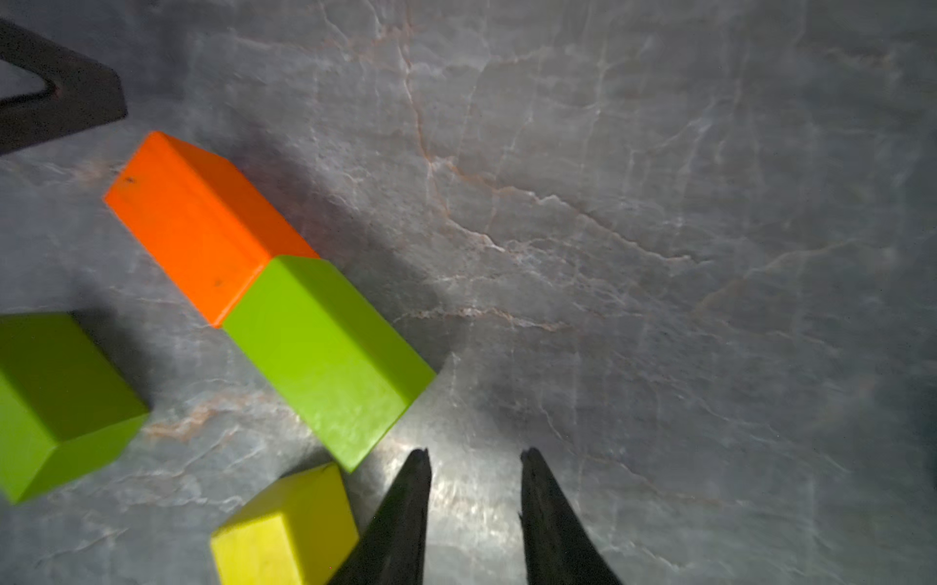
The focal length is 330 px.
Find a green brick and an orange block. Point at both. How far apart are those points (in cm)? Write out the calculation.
Green brick: at (314, 336), depth: about 9.8 cm
Orange block: at (193, 210), depth: about 10.4 cm
Difference in the image plane: about 5.5 cm
Depth difference = 10.4 - 9.8 = 0.6 cm
Total distance = sqrt(difference in the image plane^2 + depth difference^2) = sqrt(5.5^2 + 0.6^2) = 5.5 cm
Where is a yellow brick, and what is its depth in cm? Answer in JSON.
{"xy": [288, 541], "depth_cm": 10.0}
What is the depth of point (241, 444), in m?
0.135
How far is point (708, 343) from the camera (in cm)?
11.3
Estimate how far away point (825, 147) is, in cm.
10.9
